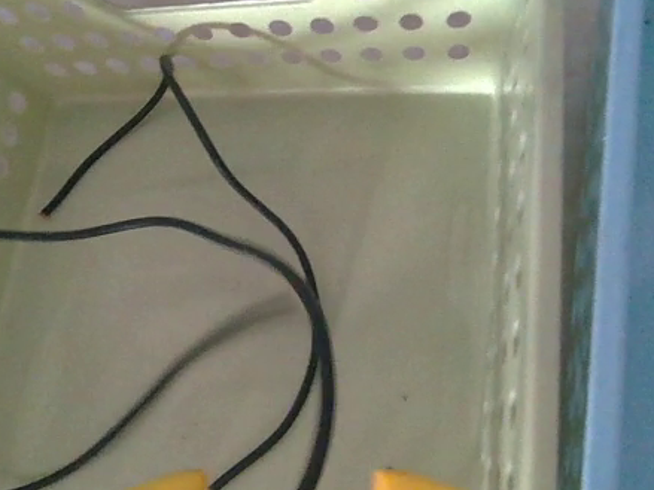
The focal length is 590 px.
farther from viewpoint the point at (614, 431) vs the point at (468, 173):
the point at (468, 173)
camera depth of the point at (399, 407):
0.19m
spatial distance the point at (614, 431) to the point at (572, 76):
0.14m
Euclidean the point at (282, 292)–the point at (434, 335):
0.06m
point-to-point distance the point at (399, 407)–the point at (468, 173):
0.08m
